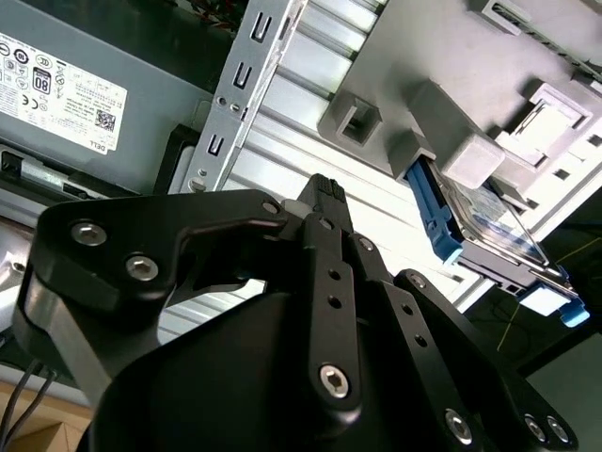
<question>Checking: how far is the disk @ x=488, y=232 from my camera right now?</question>
<answer>Roughly 25.2 cm.</answer>
<question>How much distance lies between the grey holder @ x=403, y=103 and the disk @ x=488, y=232, point to point?</question>
<answer>Roughly 14.2 cm.</answer>
<question>Ranking pixel x=210, y=145 and the grey holder @ x=403, y=103 by distance from the camera, which comes out farther?</question>
<answer>The grey holder @ x=403, y=103.</answer>
<question>As seen in the photo, which lies farther from the camera: pixel x=585, y=393 or pixel x=55, y=302?</question>
<answer>Pixel x=585, y=393.</answer>
